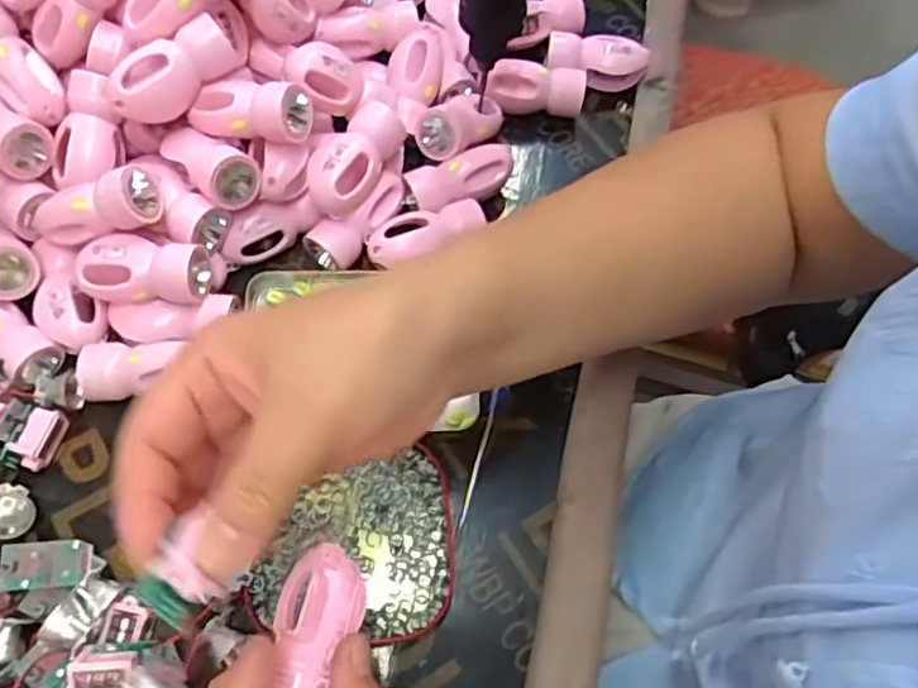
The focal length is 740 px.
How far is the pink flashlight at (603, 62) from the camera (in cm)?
49.2
